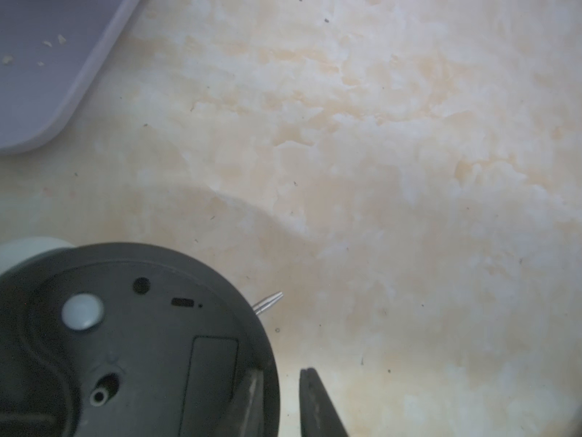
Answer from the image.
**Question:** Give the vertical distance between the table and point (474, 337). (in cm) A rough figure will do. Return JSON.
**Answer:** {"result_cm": 0}

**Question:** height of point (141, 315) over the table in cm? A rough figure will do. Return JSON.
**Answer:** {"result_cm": 5}

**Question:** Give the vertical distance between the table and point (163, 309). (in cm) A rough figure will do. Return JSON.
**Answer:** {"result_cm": 5}

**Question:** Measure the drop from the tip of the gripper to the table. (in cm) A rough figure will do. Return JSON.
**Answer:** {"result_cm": 5}

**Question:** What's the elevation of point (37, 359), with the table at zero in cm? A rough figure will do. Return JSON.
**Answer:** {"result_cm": 5}

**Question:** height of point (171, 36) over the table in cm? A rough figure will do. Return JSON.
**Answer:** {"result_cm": 0}

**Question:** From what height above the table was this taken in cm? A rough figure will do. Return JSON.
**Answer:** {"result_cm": 15}

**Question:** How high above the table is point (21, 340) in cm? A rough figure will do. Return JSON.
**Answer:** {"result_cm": 5}

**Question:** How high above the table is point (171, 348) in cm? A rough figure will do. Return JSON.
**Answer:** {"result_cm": 5}

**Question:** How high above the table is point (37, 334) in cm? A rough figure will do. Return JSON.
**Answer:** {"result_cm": 5}

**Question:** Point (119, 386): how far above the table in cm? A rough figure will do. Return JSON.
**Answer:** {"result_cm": 5}

